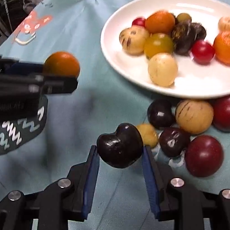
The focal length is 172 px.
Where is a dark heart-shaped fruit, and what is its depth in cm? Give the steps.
Location: (119, 144)
Edge pixels: (101, 158), (140, 135)
Size in pixels = √((140 − 101)² + (158 − 135)²) = 45 px
Real size ≈ 3.1 cm
Distance from the camera = focal length × real size ÷ size in pixels = 172 × 3.1 ÷ 45 = 11.8 cm
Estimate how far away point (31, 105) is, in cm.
8.7
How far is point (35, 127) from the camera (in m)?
0.227
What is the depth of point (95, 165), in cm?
10.5
